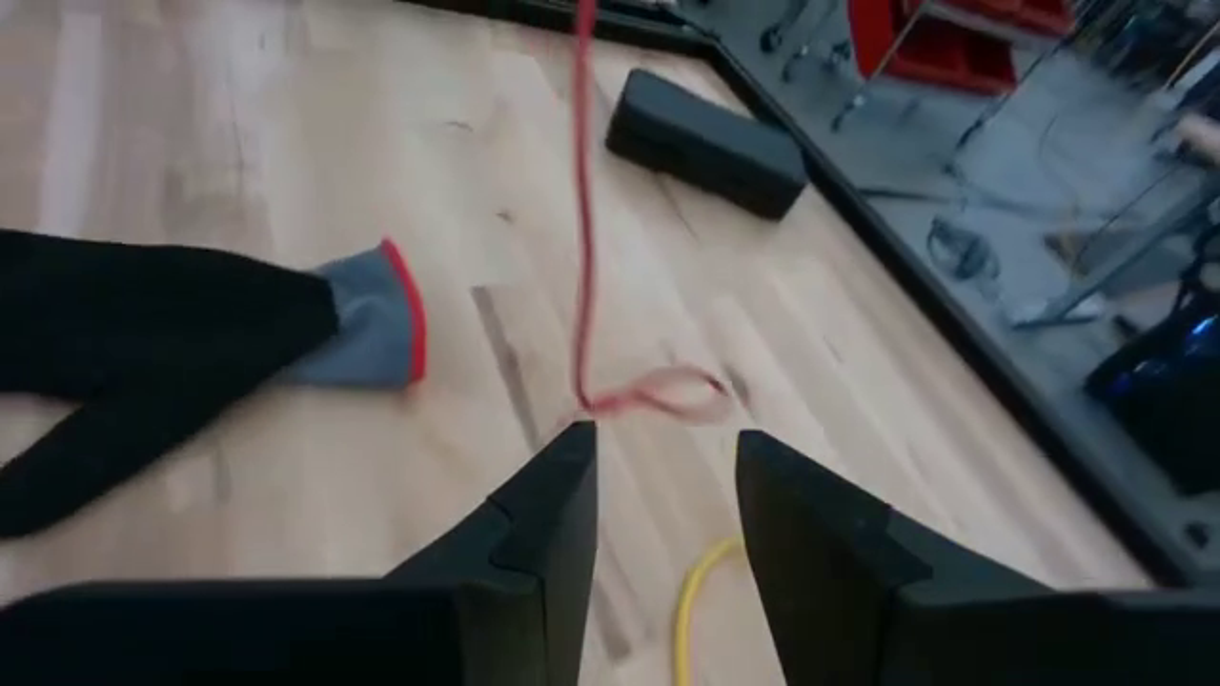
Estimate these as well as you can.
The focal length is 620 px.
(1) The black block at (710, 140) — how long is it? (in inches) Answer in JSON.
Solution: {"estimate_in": 6.0}
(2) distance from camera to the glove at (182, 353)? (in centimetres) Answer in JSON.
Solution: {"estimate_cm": 23.4}
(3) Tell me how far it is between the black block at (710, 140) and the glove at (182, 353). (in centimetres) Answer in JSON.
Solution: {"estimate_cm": 36.5}
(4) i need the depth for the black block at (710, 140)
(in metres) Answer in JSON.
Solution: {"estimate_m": 0.461}
